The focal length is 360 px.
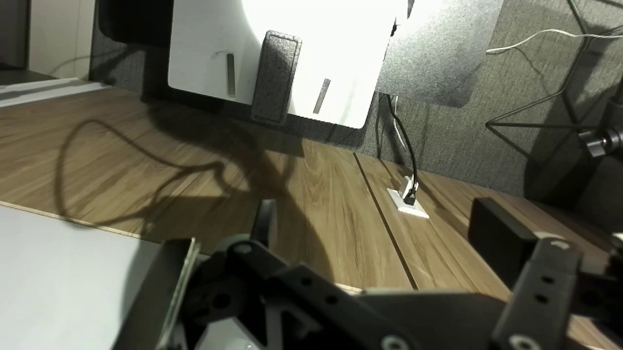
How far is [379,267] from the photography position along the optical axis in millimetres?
599

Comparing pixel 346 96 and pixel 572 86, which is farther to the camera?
pixel 572 86

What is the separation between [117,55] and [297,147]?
73.3 centimetres

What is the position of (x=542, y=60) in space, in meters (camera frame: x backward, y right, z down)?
(-1.197, 0.777, -0.387)

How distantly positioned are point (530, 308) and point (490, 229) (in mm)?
65

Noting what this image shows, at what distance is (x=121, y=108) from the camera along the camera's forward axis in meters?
1.045

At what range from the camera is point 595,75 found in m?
1.211

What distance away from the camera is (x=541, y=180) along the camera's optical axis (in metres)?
1.337

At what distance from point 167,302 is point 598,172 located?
5.350ft

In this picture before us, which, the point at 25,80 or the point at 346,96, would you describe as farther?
the point at 25,80

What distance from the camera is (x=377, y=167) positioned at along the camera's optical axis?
1173 mm

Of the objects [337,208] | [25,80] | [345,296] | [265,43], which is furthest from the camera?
[25,80]

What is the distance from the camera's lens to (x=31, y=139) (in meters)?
0.698

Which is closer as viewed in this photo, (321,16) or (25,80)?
(321,16)

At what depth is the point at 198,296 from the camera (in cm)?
11.0

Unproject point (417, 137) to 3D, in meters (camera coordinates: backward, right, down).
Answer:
(-1.288, 0.384, -0.136)

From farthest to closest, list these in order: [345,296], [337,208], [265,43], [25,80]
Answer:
[25,80]
[337,208]
[265,43]
[345,296]

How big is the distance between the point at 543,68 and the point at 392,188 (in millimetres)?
709

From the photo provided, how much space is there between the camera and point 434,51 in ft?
1.772

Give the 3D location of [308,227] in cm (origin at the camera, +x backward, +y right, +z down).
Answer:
(-66.4, -0.5, 9.6)

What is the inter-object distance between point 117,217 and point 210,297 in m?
0.494

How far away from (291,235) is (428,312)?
54.1 centimetres

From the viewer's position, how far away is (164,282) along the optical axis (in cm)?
9.6
